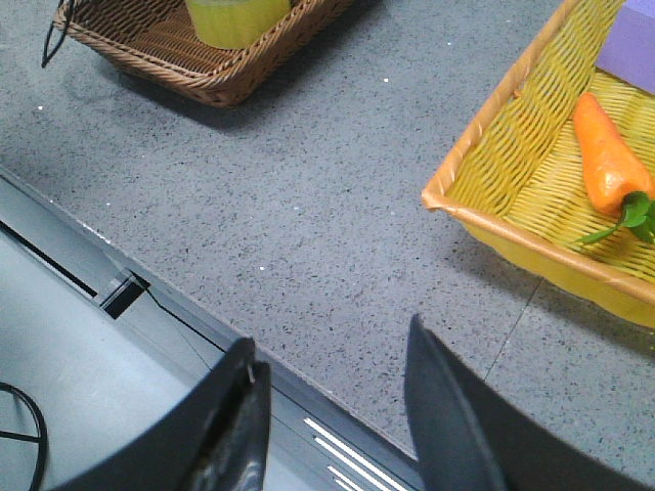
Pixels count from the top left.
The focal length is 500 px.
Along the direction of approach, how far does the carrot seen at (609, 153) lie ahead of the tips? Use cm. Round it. 25 cm.
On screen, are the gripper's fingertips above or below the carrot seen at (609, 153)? Below.
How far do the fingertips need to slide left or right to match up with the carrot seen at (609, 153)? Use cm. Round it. 19 cm to the right.
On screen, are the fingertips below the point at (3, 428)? No.
